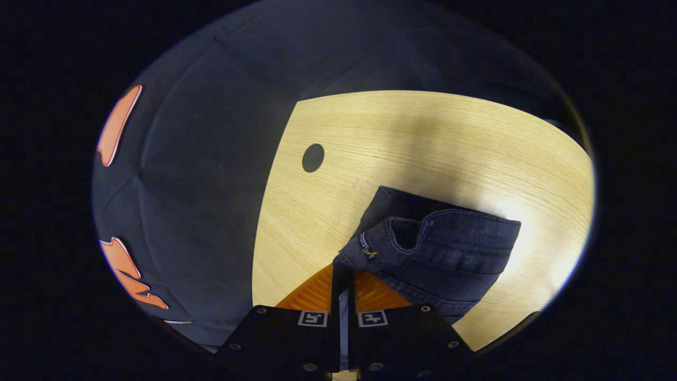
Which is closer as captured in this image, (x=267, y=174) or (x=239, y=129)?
(x=239, y=129)

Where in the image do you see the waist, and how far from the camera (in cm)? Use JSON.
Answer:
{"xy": [439, 245], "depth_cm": 12.0}

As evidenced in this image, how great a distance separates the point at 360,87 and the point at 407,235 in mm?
427

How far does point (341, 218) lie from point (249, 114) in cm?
27.6

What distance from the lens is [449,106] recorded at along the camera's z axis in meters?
0.135

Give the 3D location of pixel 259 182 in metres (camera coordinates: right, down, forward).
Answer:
(-0.174, -0.029, 0.340)

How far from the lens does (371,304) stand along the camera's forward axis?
74 millimetres

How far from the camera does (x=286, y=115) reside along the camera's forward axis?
31.5cm

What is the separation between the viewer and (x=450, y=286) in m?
0.102

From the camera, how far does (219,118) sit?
21.4 cm

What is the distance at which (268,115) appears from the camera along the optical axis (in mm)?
286

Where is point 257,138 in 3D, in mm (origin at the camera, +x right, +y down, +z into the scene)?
(-164, -127, 294)

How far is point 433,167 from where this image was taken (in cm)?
14.8

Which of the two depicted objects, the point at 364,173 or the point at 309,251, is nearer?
the point at 364,173

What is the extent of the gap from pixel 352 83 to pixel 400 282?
47.0cm

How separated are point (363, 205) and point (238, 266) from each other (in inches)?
15.89

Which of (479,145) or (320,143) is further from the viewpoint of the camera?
(320,143)

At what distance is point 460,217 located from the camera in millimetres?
112
